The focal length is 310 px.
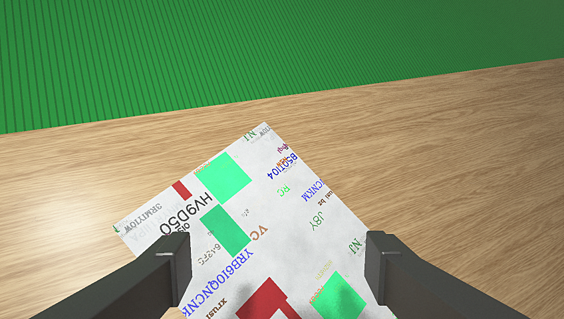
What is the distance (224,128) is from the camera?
15.08 inches

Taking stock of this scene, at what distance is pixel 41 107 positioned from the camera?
98.5 cm

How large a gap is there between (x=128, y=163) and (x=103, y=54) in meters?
1.02

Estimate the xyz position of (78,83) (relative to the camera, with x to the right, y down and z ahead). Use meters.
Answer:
(-0.692, -0.258, 1.058)

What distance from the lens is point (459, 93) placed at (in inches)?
22.10

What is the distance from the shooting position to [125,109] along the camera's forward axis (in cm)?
106.7

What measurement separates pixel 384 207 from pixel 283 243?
0.483 ft

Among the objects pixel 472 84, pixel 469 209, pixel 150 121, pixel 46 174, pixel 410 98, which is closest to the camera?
pixel 46 174

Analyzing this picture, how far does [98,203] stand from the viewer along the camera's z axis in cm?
30.3

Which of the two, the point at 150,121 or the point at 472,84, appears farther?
the point at 472,84

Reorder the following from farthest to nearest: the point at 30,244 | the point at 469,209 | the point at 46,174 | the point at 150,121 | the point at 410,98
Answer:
the point at 410,98, the point at 469,209, the point at 150,121, the point at 46,174, the point at 30,244

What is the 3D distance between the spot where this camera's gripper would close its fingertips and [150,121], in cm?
29.7

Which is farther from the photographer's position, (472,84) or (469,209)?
(472,84)

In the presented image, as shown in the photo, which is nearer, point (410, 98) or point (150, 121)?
point (150, 121)

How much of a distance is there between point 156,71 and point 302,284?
1083 mm

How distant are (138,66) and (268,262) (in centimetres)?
108.2

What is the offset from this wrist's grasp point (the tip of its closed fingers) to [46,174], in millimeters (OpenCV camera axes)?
(-226, -20, 188)

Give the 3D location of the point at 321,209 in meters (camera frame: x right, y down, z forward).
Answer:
(0.047, 0.060, 0.373)

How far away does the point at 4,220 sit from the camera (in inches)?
10.81

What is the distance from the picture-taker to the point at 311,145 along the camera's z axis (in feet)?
1.35

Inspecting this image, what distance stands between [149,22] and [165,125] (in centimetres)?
111.6

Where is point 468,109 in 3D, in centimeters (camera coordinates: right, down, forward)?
(32.8, -8.8, 54.9)

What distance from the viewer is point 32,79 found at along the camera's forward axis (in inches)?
40.06

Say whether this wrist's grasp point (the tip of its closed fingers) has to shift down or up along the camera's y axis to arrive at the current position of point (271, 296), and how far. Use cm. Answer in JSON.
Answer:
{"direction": "down", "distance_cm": 10.3}

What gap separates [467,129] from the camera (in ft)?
1.71

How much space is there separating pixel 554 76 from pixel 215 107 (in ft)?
2.51

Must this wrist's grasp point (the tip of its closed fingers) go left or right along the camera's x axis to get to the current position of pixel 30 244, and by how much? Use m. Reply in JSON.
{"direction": "left", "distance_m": 0.219}
